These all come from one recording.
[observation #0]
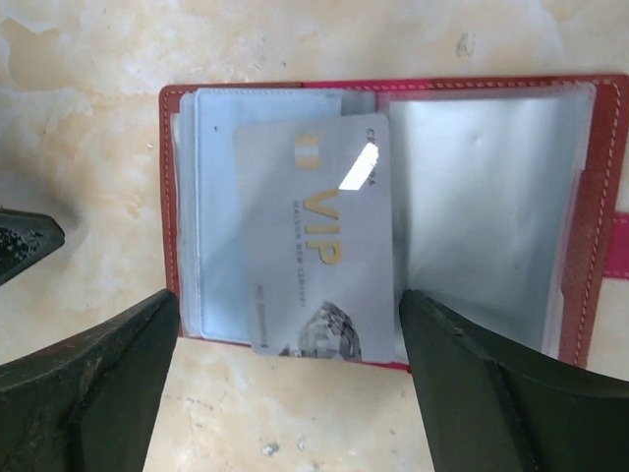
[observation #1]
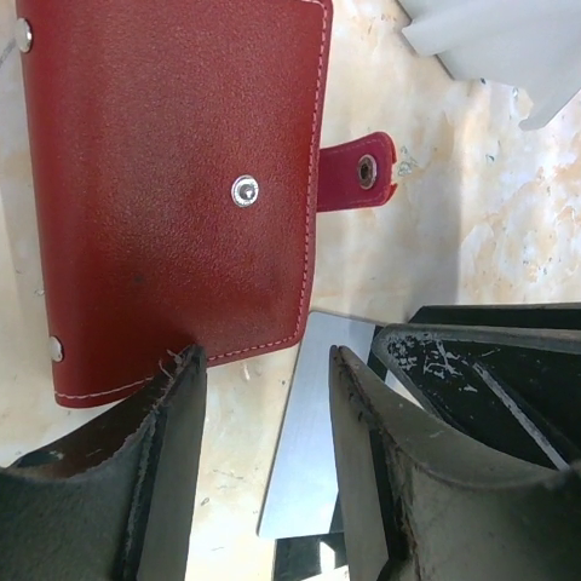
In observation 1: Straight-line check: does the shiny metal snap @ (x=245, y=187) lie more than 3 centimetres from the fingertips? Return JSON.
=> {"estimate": true}
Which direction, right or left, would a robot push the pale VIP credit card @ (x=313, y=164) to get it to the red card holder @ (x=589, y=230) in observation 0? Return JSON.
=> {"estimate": "right"}
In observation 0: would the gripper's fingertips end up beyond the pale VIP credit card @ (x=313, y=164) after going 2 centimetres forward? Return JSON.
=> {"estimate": false}
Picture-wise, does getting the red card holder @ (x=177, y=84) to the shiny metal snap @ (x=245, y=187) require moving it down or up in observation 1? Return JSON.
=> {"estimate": "down"}
